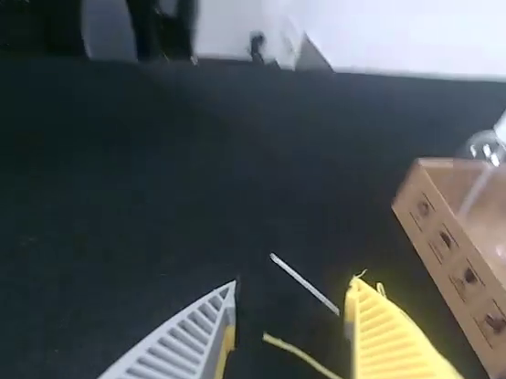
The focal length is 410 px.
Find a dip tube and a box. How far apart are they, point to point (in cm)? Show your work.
Dip tube: pixel (307, 282), depth ≈ 28.2 cm
Box: pixel (456, 266), depth ≈ 29.3 cm
Difference across the image ≈ 10.6 cm
Depth difference = 29.3 - 28.2 = 1.1 cm
Straight-line distance = sqrt(difference across the image^2 + depth difference^2) = sqrt(10.6^2 + 1.1^2) = 10.7 cm
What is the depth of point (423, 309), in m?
0.29
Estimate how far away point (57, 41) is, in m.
0.45
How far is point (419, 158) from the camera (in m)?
0.42
